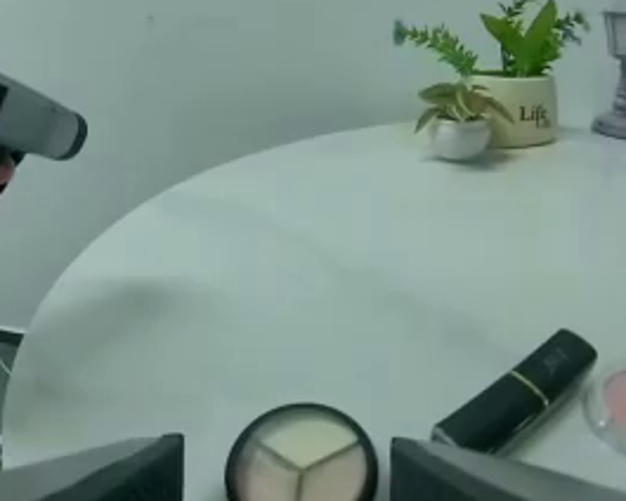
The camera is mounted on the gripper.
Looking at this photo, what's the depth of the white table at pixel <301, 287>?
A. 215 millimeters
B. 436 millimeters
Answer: A.
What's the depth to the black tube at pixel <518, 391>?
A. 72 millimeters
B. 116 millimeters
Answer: B.
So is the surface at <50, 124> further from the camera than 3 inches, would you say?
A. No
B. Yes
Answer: B.
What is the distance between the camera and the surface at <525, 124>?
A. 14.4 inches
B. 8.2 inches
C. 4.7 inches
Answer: A.
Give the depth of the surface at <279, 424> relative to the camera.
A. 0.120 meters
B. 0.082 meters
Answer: A.
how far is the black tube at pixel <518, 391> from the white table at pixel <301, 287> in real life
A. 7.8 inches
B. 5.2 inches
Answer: B.
